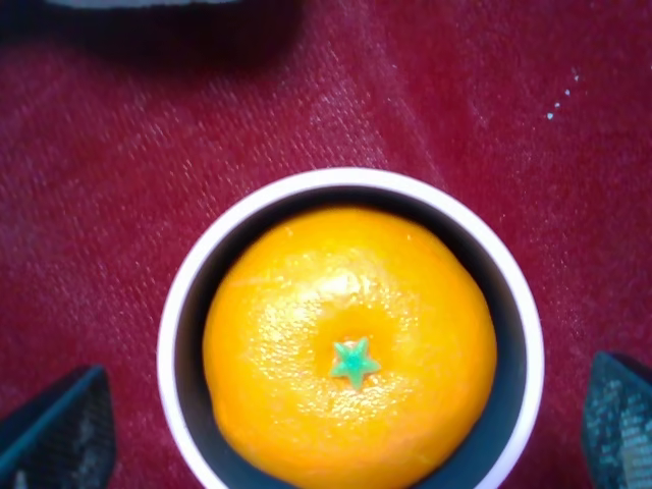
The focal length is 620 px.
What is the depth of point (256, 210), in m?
0.143
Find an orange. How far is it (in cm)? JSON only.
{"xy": [346, 347], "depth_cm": 13.5}
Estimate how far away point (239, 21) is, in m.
0.197
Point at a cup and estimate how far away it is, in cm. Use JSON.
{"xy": [179, 307], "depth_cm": 14.4}
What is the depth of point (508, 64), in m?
0.193
